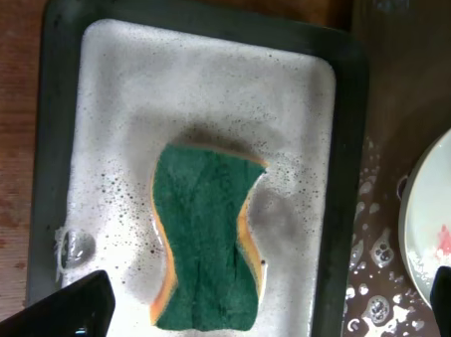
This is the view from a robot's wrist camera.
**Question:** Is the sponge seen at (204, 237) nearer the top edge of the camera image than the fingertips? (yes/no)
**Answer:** Yes.

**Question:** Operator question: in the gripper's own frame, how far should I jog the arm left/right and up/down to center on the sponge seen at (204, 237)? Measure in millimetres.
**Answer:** It's 43 millimetres to the left and 51 millimetres down.

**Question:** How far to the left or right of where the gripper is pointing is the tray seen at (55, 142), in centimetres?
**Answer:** It comes to 13.4 centimetres to the left.

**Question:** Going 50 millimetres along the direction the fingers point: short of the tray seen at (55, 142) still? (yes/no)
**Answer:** Yes.

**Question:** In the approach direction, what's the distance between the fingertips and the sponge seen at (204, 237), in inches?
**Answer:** Still 3.5 inches.

